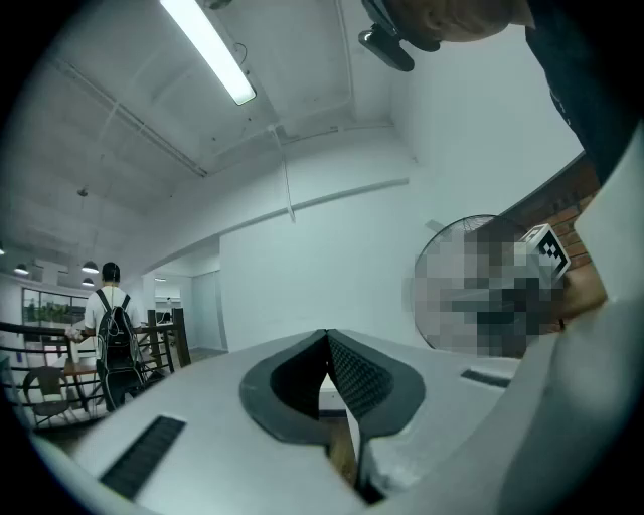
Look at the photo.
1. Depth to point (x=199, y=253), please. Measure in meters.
about 3.679 meters
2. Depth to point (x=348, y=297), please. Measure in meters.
about 1.288 meters
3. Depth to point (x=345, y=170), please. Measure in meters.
about 1.513 meters
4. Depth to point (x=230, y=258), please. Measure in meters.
about 1.659 meters
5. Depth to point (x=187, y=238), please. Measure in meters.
about 1.870 meters
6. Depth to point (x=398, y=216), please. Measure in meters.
about 1.341 meters
